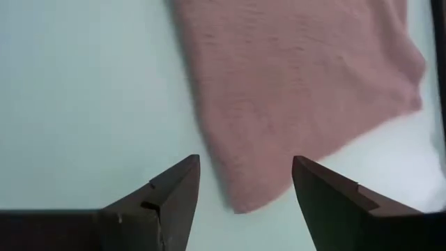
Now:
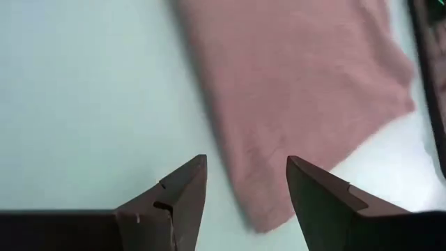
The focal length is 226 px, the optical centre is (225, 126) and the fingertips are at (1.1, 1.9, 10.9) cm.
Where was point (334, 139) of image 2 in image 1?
[328, 132]
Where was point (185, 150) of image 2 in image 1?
[171, 147]
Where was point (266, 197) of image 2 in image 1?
[249, 180]
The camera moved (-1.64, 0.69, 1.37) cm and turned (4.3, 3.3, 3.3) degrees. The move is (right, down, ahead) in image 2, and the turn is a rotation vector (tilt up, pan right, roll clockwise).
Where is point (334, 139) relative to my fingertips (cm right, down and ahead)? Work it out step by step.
In image 1: (328, 132)
Lens distortion: small
Without the rotation = (328, 132) rotated by (-4.3, -3.3, -3.3) degrees = (314, 143)
Parallax in x = 314 - 334 = -20 px
Pixels from centre = 314 - 225 = 89 px
Depth = (focal length · move right - pixels from centre · move ahead) / parallax = (226 · (-1.64) - 89 · 1.37) / (-20) = (-370.64 - 121.93) / (-20) = -492.57 / (-20) = 24.6 cm
Right of the camera ≈ 12.0 cm
Down from the camera ≈ 1.3 cm
From the fingertips = (right, down, depth) - fingertips = (12.0, 1.3, 24.6) - (1.1, 1.9, 10.9) = (10.9, -0.6, 13.7) cm
Between the fingers? no
